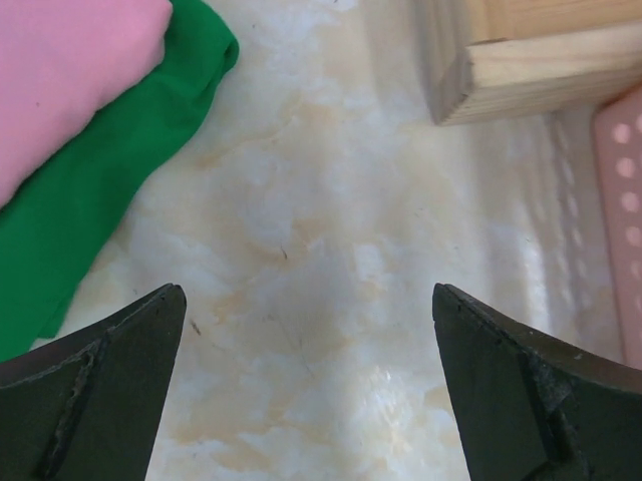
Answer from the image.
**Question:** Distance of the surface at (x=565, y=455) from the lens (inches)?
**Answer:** 2.9

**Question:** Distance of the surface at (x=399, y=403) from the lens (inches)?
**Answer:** 8.1

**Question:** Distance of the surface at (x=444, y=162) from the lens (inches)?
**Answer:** 8.3

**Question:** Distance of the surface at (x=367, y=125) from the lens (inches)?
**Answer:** 8.3

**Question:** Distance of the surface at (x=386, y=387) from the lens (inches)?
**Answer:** 8.1

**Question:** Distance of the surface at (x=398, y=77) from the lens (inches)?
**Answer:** 8.3

